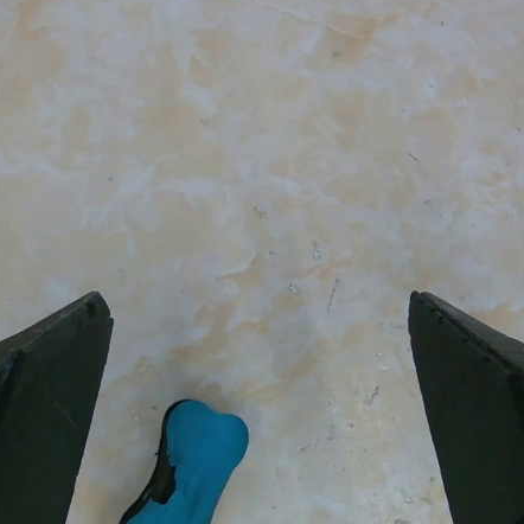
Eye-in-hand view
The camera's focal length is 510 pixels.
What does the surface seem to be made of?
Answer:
marble or marble-look tile
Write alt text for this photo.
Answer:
A blue object with a black edge lies on a marbled beige surface between two dark gripper fingers.
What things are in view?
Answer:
a blue and black object, two dark gripper fingers, a mottled beige surface
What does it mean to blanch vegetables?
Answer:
boil briefly, then cool in ice water
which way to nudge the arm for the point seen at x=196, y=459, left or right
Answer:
Left
